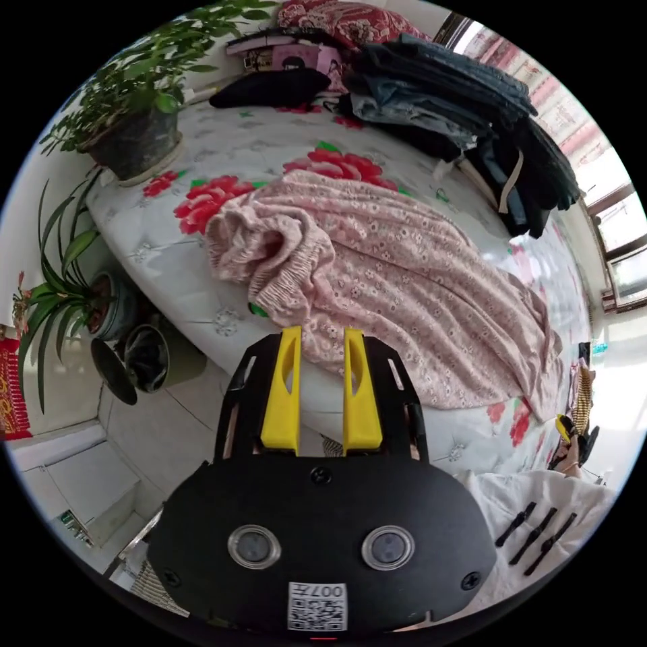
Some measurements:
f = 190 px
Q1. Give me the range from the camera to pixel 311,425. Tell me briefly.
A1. The range from the camera to pixel 311,425 is 24.1 centimeters.

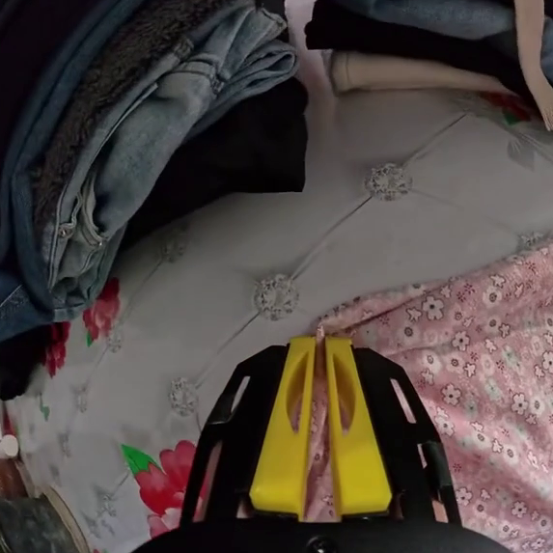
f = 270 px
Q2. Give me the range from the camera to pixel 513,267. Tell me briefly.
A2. The range from the camera to pixel 513,267 is 14.5 centimeters.

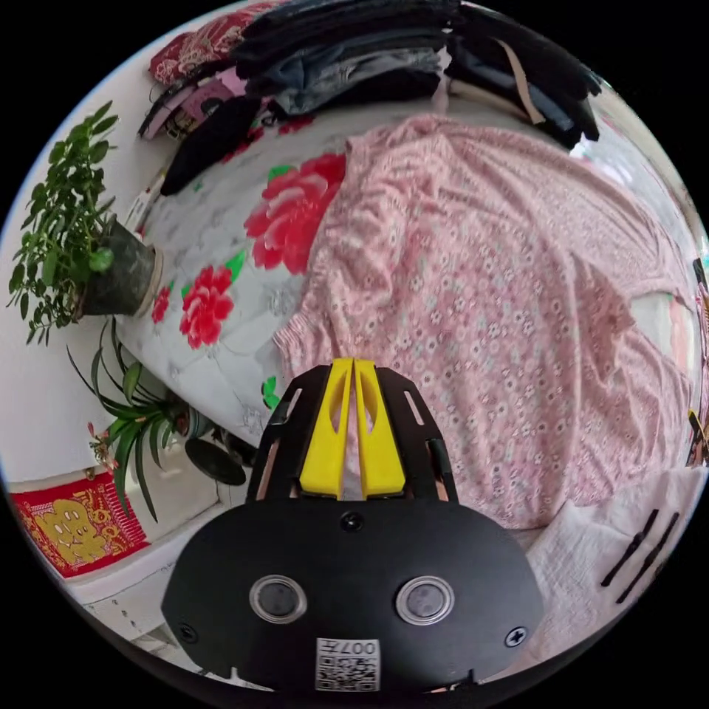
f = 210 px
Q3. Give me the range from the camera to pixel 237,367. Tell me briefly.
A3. The range from the camera to pixel 237,367 is 25.1 centimeters.

